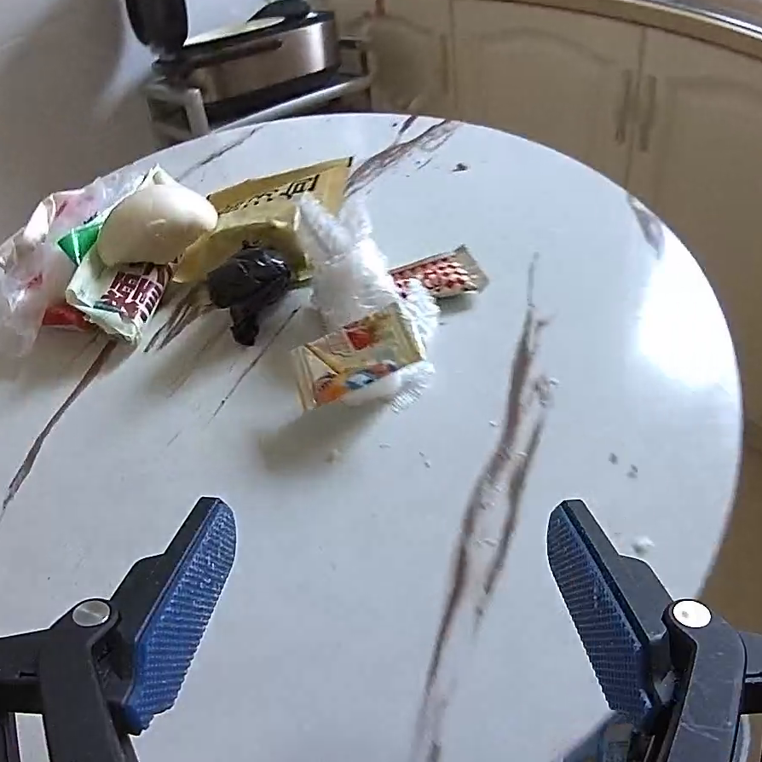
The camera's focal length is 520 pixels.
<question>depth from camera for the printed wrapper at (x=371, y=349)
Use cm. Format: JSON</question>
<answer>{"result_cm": 19.2}</answer>
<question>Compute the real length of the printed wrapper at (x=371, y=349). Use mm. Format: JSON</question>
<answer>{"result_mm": 46}</answer>
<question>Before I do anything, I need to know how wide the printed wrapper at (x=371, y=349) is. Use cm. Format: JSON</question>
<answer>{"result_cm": 2.3}</answer>
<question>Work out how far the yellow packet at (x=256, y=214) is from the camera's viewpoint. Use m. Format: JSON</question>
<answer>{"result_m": 0.256}</answer>
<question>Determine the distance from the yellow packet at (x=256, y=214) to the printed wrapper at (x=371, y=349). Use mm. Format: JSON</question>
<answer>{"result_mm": 114}</answer>
